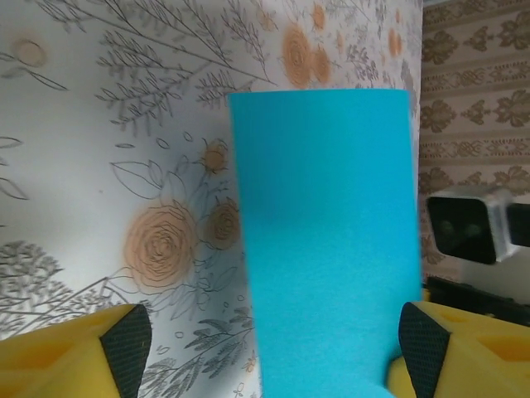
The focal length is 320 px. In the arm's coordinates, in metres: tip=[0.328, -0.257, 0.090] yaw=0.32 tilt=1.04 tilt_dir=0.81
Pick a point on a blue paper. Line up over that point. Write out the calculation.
Blue paper: at (325, 155)
Where the gripper would land: (126, 280)
Gap right in the image ≈ 0.038 m
Gap up in the image ≈ 0.050 m
Image right, in the arm's axes = (cos(yaw), sin(yaw)) = (cos(0.32), sin(0.32)) = (0.949, 0.315)
Image up, in the arm's axes = (-sin(yaw), cos(yaw)) = (-0.315, 0.949)
Move = gap right · image right + gap up · image up = 0.038 · (0.949, 0.315) + 0.050 · (-0.315, 0.949) = (0.020, 0.059) m
Goal = tip + move = (0.328, -0.257) + (0.020, 0.059) = (0.348, -0.198) m
Length of the move = √(0.020² + 0.059²) = 0.062 m
Lined up before moving (within 0.02 m)? 0.062 ≥ 0.02, so no
